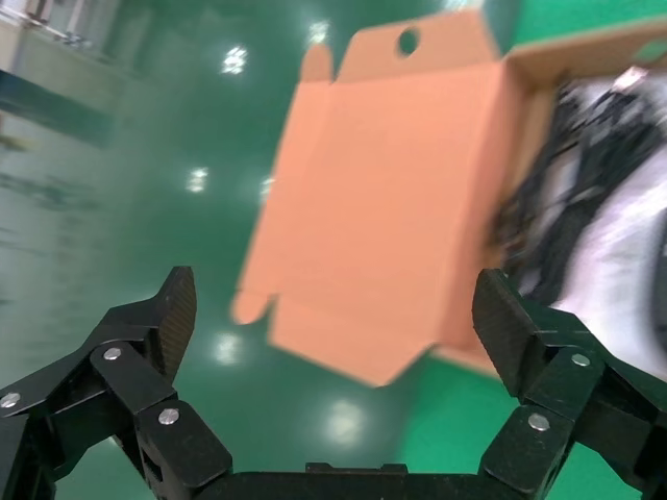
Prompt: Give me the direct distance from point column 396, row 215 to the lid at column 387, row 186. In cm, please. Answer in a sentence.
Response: The distance of point column 396, row 215 from the lid at column 387, row 186 is about 3.0 centimeters.

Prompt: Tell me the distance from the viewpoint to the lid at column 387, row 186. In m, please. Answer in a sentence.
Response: Looking through the camera, the lid at column 387, row 186 is about 0.409 meters away.

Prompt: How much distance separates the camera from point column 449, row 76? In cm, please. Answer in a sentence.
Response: From where the picture was taken, point column 449, row 76 is about 38.5 centimeters away.

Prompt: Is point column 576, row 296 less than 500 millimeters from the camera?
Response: Yes

